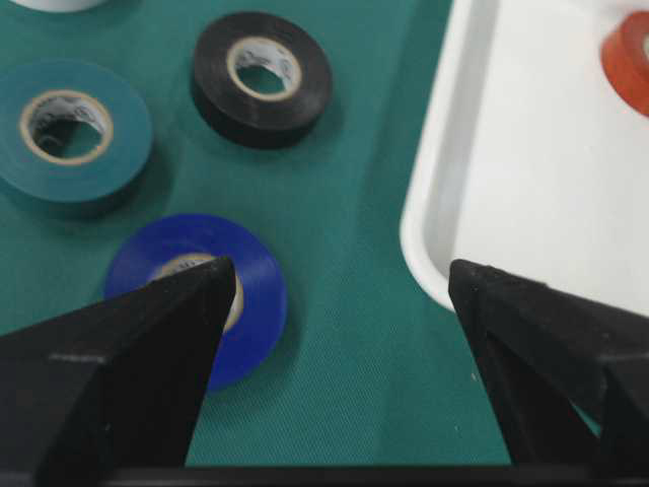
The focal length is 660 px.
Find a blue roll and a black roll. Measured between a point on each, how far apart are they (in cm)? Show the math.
Blue roll: at (46, 91), depth ~ 28.9 cm
Black roll: at (254, 119), depth ~ 31.4 cm
Difference in the image plane ~ 8.9 cm
Depth difference = 31.4 - 28.9 = 2.5 cm
Distance = sqrt(difference in the image plane**2 + depth difference**2) = sqrt(8.9**2 + 2.5**2) = 9.2 cm
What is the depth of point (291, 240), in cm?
31.6
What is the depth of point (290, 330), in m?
0.30
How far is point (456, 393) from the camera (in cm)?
31.0
